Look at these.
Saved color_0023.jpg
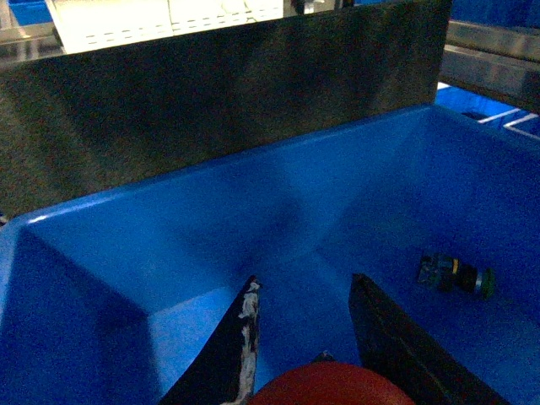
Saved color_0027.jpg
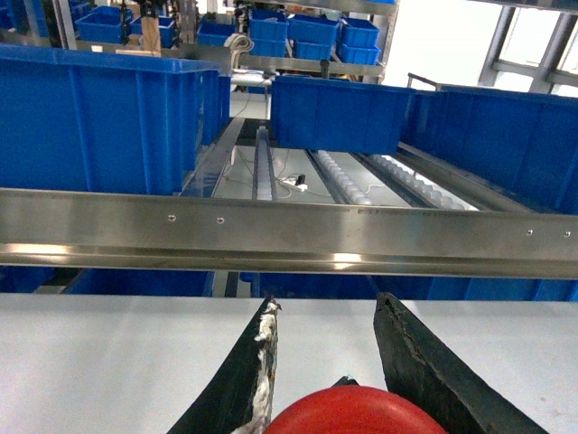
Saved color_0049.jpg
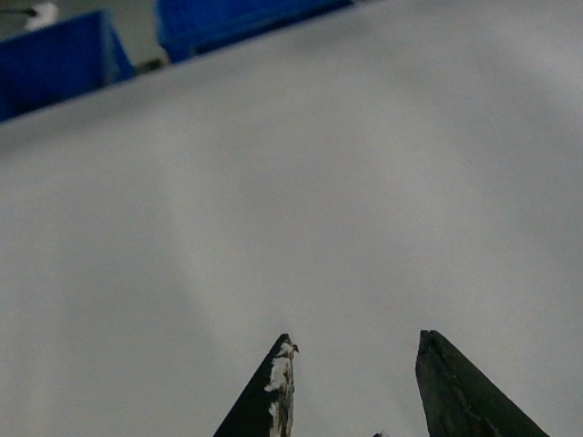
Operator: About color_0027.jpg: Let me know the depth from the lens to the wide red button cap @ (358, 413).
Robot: around 65 mm
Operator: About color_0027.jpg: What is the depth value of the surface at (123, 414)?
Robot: around 379 mm
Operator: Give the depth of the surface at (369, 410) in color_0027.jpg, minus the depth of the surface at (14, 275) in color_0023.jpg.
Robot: -184 mm
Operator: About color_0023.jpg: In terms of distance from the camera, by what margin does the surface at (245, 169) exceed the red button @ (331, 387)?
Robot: around 265 mm
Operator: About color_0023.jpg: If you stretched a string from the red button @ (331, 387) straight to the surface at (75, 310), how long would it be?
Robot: around 328 mm
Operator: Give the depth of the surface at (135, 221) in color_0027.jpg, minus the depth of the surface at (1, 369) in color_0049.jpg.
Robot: 220 mm
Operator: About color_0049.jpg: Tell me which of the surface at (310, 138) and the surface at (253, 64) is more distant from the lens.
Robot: the surface at (253, 64)
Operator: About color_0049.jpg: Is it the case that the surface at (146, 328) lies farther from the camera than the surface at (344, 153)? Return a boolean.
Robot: false
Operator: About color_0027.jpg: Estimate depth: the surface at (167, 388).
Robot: around 409 mm
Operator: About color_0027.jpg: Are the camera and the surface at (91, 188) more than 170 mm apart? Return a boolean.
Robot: true
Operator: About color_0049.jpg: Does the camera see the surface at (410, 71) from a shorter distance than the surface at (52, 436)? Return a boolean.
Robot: false
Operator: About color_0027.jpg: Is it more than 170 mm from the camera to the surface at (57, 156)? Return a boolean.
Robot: true
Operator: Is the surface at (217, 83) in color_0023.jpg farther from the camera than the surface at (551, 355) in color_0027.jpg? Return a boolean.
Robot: false
